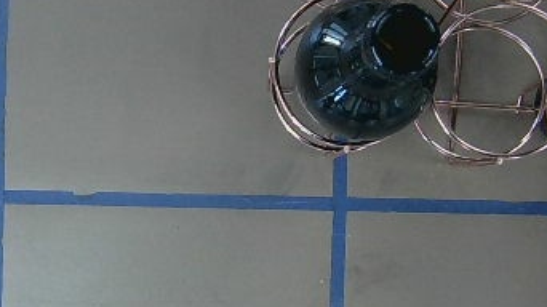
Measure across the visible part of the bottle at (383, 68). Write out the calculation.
Actual size ≈ 6.8 cm
Edge pixels: (295, 62), (436, 73)
Size in pixels = √((436 − 295)² + (73 − 62)²) = 141 px
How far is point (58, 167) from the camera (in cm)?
52.8
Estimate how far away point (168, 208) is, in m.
0.528
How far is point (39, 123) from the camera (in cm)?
52.8
